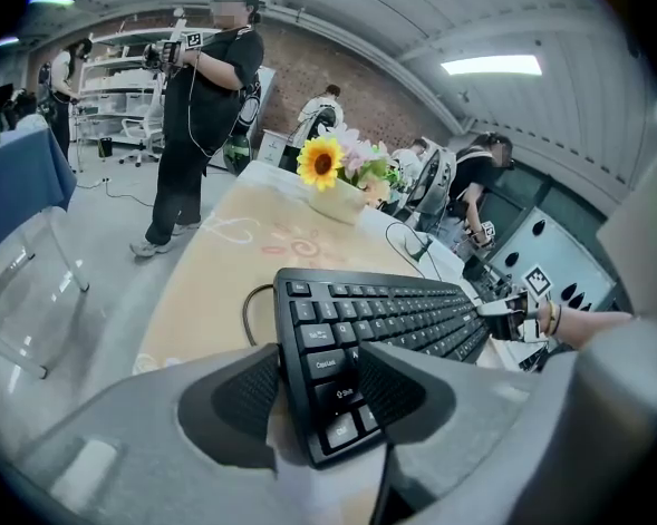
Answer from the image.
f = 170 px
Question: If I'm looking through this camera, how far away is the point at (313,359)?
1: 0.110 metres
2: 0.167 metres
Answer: 1: 0.110 metres

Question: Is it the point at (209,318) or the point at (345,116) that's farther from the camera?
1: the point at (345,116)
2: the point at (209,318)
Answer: 1: the point at (345,116)

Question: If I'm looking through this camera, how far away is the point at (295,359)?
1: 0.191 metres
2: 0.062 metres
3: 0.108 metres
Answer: 3: 0.108 metres

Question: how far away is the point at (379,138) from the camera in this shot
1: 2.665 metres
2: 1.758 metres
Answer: 1: 2.665 metres

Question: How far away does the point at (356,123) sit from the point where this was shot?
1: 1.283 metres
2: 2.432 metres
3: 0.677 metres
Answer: 2: 2.432 metres

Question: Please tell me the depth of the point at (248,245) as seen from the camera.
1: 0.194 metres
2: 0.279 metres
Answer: 1: 0.194 metres

